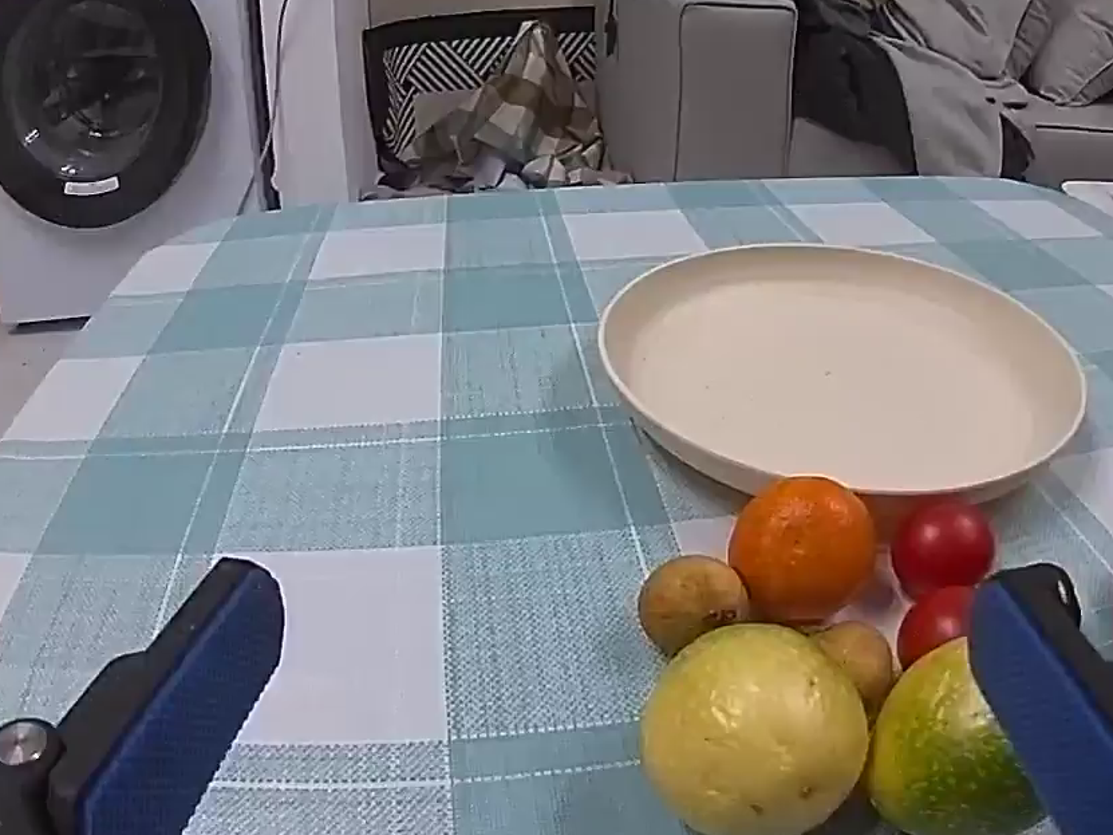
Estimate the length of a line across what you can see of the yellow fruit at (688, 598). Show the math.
Actual size: about 2.8 cm
Endpoints: (640, 622), (737, 576)
Apparent size = sqrt((737 - 640)^2 + (622 - 576)^2) = 107 px
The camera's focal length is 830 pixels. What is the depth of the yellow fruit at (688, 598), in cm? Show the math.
Depth = focal length * actual size / apparent size = 830 * 2.8 / 107 = 21.7 cm
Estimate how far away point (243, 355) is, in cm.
35.7
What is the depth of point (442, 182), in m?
1.752
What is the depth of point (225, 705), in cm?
8.8
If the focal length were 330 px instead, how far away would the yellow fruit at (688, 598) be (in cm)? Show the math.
Depth = focal length * actual size / apparent size = 330 * 2.8 / 107 = 8.6 cm
